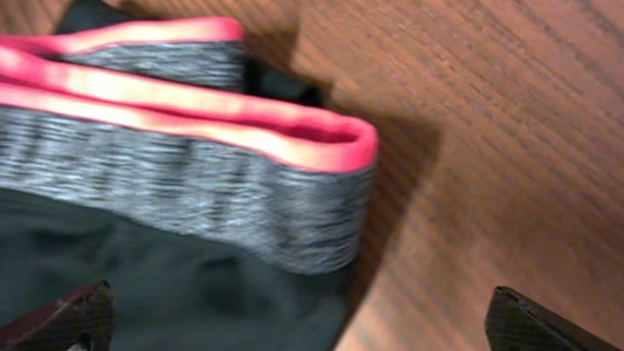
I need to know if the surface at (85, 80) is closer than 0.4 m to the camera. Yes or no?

Yes.

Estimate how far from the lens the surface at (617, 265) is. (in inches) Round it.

6 in.

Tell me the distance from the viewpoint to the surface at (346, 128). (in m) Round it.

0.14 m.

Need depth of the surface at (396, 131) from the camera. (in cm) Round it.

17 cm.

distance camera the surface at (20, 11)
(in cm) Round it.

23 cm.

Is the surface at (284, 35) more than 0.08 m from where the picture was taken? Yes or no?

Yes.

